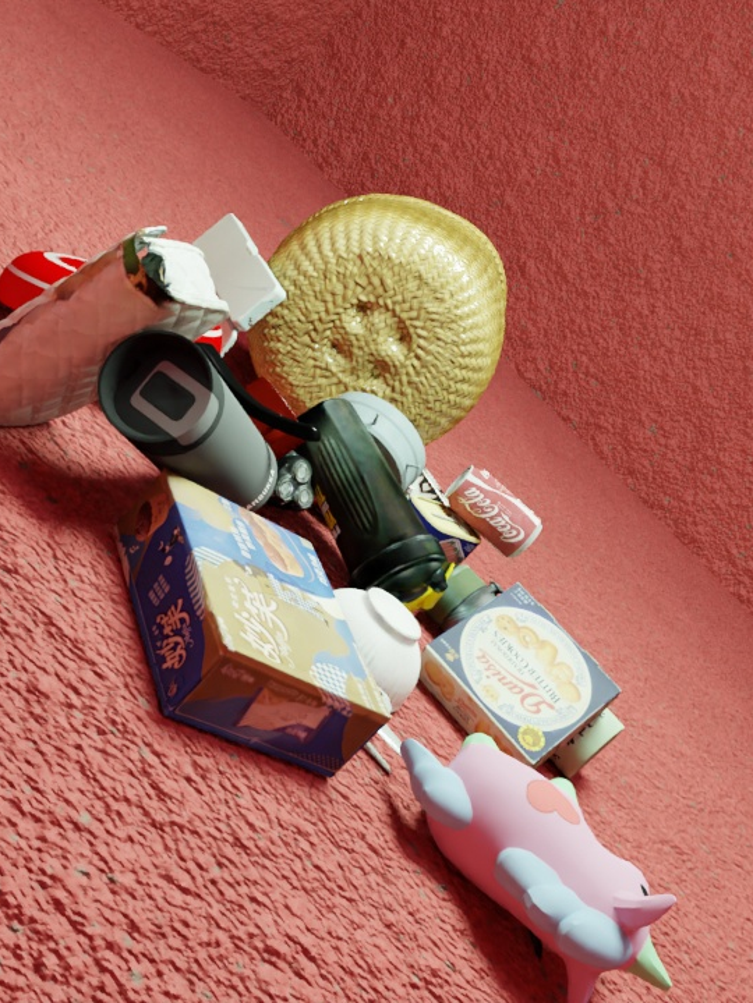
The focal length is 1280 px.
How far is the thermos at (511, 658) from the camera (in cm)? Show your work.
Edges: (438, 600), (595, 756)
Actual size across the line of sight ≈ 22.1 cm
Apparent size = √((595 - 438)² + (756 - 600)²) = 221 px
Distance = focal length · actual size / apparent size = 1280 · 22.1 / 221 = 128.0 cm
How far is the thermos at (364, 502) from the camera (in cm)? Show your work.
Edges: (315, 404), (415, 604)
Actual size across the line of sight ≈ 21.5 cm
Apparent size = √((415 - 315)² + (604 - 404)²) = 224 px
Distance = focal length · actual size / apparent size = 1280 · 21.5 / 224 = 122.9 cm
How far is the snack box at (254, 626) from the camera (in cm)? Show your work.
Edges: (169, 476), (318, 774)
Actual size across the line of sight ≈ 24.1 cm
Apparent size = √((318 - 169)² + (774 - 476)²) = 333 px
Distance = focal length · actual size / apparent size = 1280 · 24.1 / 333 = 92.6 cm
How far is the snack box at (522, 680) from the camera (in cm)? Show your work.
Edges: (456, 620), (590, 759)
Actual size across the line of sight ≈ 18.0 cm
Apparent size = √((590 - 456)² + (759 - 620)²) = 193 px
Distance = focal length · actual size / apparent size = 1280 · 18.0 / 193 = 119.4 cm
